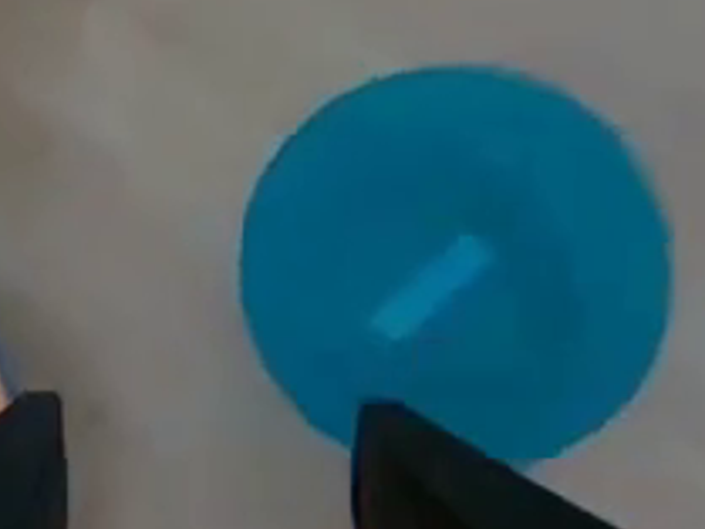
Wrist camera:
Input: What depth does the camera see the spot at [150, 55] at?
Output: 387 millimeters
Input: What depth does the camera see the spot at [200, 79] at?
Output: 386 millimeters
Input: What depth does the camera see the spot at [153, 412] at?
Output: 365 millimeters
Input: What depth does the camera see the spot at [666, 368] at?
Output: 371 millimeters
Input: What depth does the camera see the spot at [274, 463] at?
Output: 363 millimeters
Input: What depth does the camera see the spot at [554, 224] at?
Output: 369 millimeters
